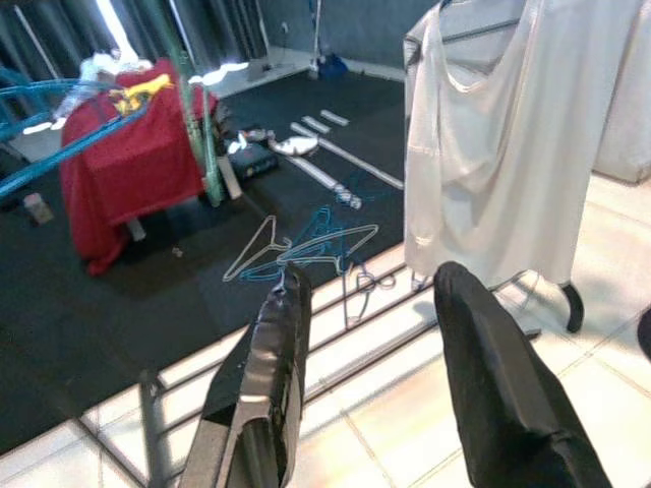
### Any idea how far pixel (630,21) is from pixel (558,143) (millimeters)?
166 millimetres

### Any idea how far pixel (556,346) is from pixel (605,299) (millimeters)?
199 millimetres

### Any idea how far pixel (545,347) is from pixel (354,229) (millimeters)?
682 millimetres

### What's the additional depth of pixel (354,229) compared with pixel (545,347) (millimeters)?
461 millimetres

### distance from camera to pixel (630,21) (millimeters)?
507 millimetres

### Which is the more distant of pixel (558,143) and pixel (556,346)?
Pixel (556,346)

